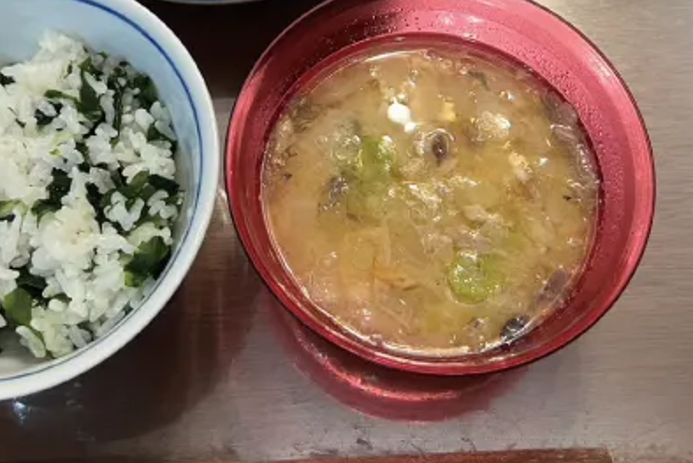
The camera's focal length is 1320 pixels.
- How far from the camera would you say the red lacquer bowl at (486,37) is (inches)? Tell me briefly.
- I'd estimate 15.9 inches.
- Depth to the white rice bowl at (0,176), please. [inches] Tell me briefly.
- 13.9 inches, roughly.
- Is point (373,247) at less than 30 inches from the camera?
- Yep
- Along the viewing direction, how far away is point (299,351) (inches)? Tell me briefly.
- Estimated at 15.0 inches.
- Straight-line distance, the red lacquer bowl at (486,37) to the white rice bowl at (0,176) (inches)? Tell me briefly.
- Roughly 6.0 inches in a straight line.
